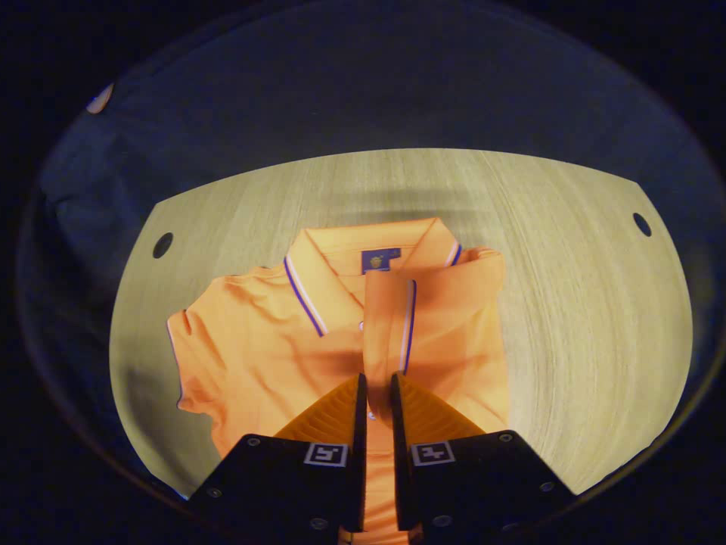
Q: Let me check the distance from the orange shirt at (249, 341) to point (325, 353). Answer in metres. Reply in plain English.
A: I'd say 0.082 m.
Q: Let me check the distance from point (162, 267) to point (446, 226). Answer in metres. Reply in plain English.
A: I'd say 0.416 m.
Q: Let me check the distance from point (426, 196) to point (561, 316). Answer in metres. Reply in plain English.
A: I'd say 0.221 m.
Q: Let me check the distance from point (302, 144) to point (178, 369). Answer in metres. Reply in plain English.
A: I'd say 0.385 m.
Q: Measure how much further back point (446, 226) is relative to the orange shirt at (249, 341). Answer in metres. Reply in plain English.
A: Depth difference is 0.035 m.
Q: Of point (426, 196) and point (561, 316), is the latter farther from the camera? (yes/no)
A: No.
